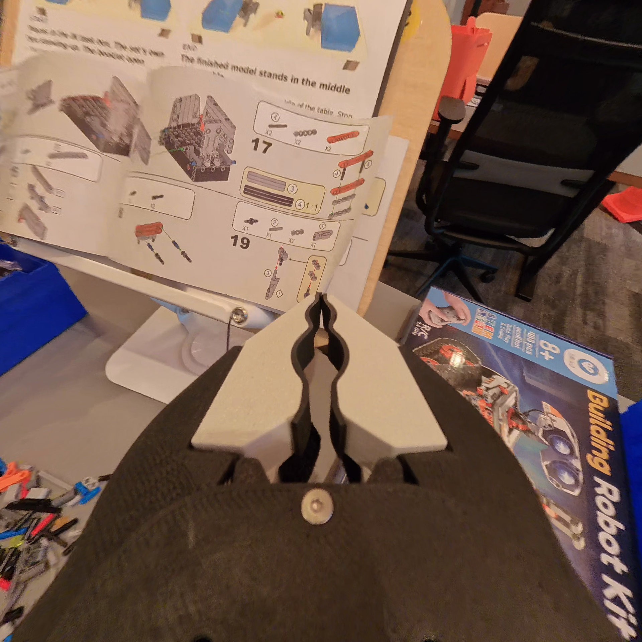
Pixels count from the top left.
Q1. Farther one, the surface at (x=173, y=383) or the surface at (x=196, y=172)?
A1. the surface at (x=173, y=383)

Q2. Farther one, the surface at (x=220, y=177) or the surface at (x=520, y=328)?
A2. the surface at (x=520, y=328)

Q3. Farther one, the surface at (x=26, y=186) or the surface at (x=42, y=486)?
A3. the surface at (x=42, y=486)

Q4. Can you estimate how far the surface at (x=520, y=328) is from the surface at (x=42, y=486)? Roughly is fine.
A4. approximately 54 centimeters

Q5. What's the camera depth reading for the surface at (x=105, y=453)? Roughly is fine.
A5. approximately 28 centimeters

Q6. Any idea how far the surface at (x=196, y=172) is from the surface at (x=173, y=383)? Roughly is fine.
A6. approximately 24 centimeters

